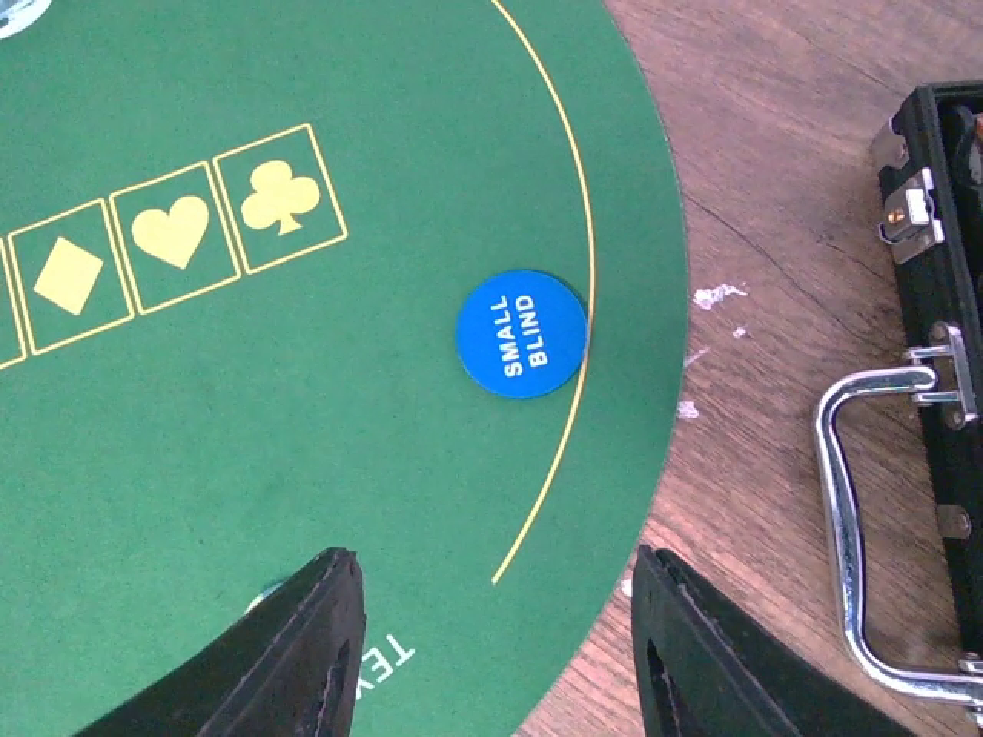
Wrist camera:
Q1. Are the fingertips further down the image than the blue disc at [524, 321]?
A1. yes

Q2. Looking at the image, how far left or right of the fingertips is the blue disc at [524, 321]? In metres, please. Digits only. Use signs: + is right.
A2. +0.010

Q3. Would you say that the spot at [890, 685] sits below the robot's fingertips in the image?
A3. yes

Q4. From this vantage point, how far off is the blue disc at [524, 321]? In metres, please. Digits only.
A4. 0.225

